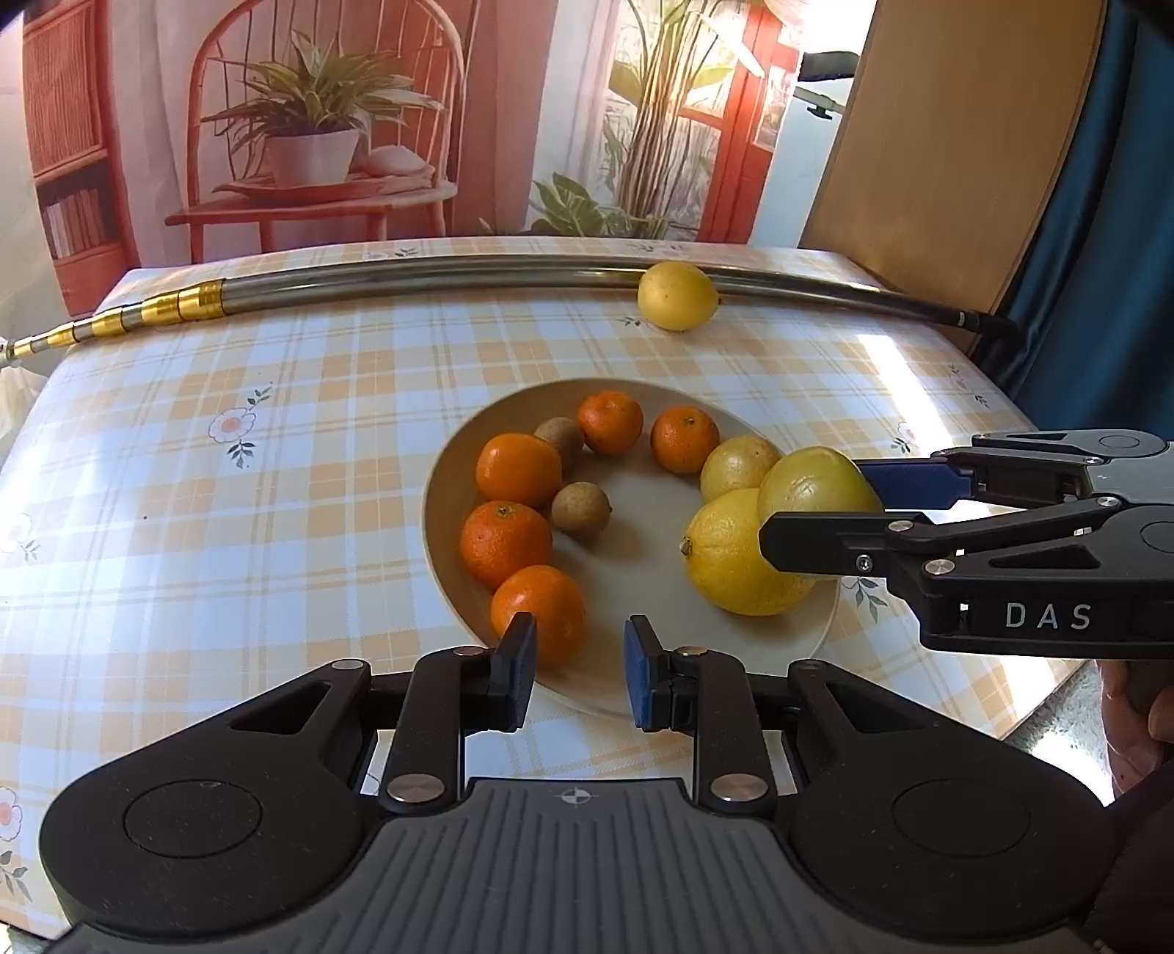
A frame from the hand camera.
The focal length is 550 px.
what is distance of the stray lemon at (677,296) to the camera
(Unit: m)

Approx. 0.366 m

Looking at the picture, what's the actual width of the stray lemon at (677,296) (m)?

Approx. 0.057 m

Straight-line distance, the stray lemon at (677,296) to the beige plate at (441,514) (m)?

Approx. 0.241 m

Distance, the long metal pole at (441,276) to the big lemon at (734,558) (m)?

Approx. 0.302 m

